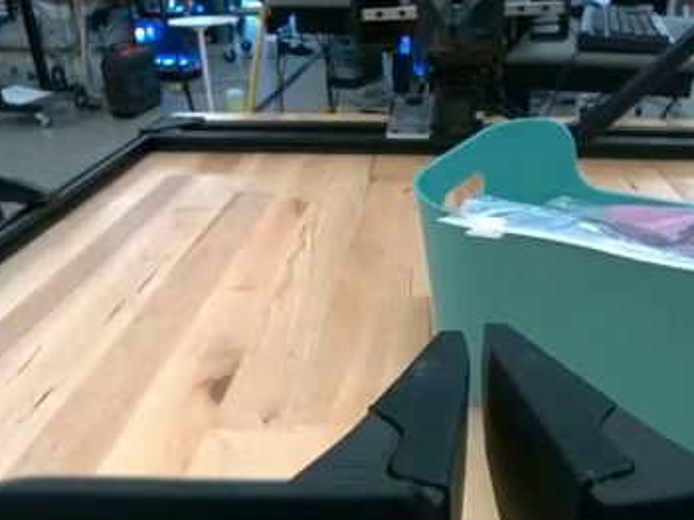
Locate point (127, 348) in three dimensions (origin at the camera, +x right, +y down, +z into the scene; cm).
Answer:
(-13.6, 5.6, 41.9)

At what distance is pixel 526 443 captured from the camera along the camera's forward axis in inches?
3.00

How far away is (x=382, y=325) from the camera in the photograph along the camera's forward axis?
0.427m

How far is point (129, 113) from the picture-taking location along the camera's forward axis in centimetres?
442.6

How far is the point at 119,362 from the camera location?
40.6 centimetres

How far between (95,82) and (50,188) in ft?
14.659

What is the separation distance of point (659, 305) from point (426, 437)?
209 millimetres

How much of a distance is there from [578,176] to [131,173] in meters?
0.493

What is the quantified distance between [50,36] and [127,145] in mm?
4542

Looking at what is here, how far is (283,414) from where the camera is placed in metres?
0.354

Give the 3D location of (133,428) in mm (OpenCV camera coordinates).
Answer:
(-111, 88, 351)

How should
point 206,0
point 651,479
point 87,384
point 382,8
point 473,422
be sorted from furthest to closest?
1. point 206,0
2. point 382,8
3. point 87,384
4. point 473,422
5. point 651,479

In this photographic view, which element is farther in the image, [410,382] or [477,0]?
[477,0]

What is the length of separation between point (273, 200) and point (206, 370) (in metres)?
0.270

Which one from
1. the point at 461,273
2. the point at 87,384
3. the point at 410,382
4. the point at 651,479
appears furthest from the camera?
the point at 87,384

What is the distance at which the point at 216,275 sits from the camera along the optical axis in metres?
0.500

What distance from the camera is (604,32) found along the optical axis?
39.55 inches

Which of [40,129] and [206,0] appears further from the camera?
[206,0]

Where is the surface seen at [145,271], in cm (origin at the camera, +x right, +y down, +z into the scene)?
(-15.3, 0.9, 51.3)

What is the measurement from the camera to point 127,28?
184.71 inches

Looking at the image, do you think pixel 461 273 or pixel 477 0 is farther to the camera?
pixel 477 0

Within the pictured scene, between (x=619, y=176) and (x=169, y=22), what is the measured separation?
434.8 cm

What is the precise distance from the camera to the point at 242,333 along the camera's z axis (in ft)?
1.402
